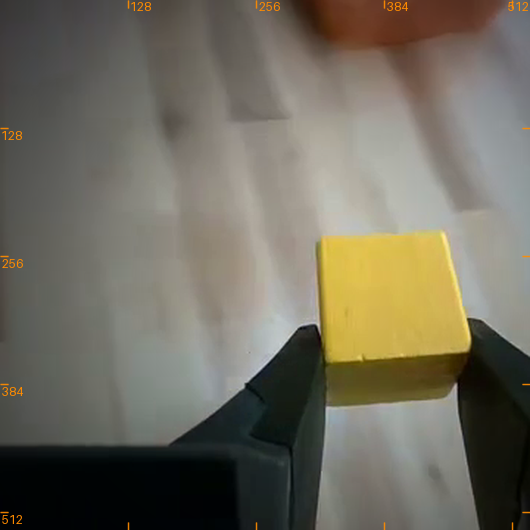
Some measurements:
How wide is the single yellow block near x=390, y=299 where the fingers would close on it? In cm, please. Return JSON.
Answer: {"answer_cm": 2.9}
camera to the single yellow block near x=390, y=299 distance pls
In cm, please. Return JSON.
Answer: {"answer_cm": 9.8}
